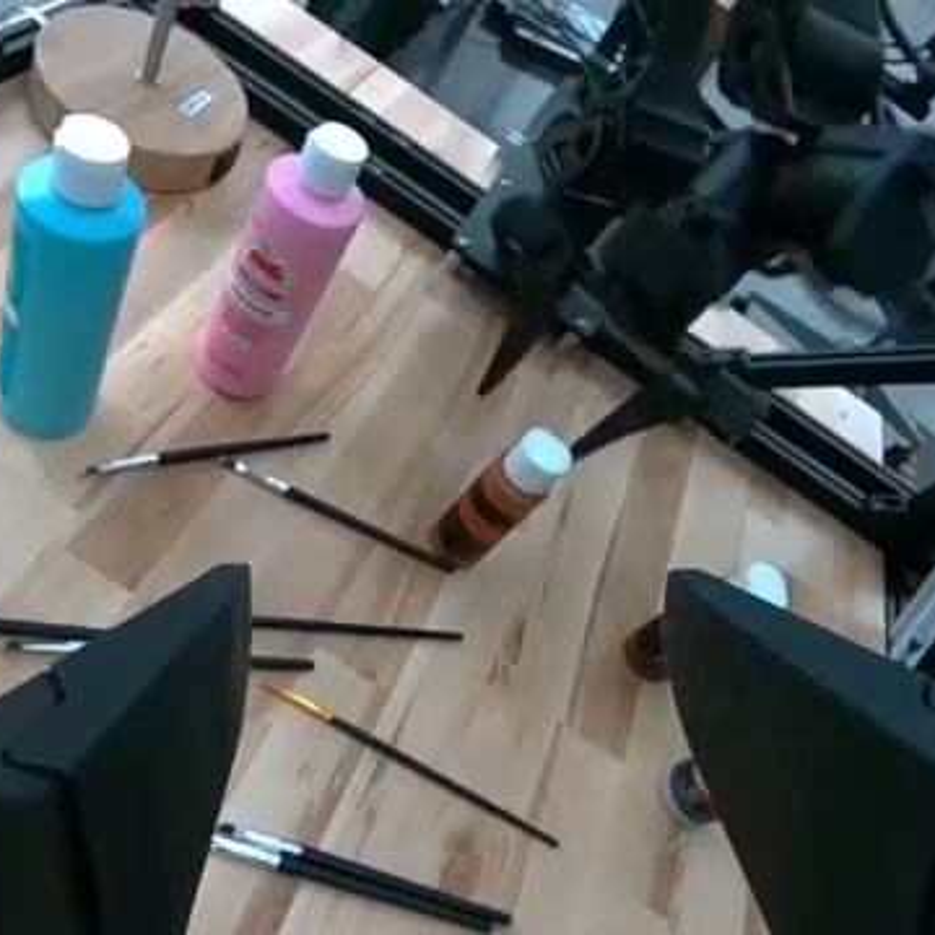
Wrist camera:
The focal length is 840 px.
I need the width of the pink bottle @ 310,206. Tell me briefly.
Probably around 46 millimetres.
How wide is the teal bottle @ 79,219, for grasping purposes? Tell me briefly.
Best guess: 44 millimetres.
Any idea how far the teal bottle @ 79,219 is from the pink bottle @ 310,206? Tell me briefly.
Just about 108 millimetres.
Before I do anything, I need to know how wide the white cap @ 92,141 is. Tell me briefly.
Approximately 26 millimetres.
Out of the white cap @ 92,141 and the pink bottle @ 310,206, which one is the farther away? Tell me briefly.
The pink bottle, it's more distant.
